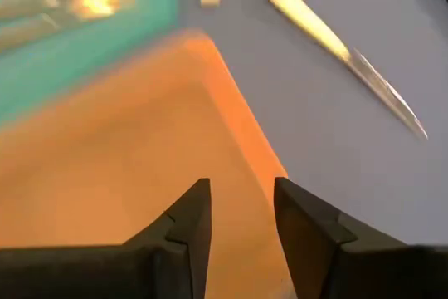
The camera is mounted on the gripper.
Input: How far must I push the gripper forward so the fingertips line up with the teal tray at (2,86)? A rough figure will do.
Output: Roughly 15 cm.
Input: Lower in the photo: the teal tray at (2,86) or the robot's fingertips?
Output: The robot's fingertips.
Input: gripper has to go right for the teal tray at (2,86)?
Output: no
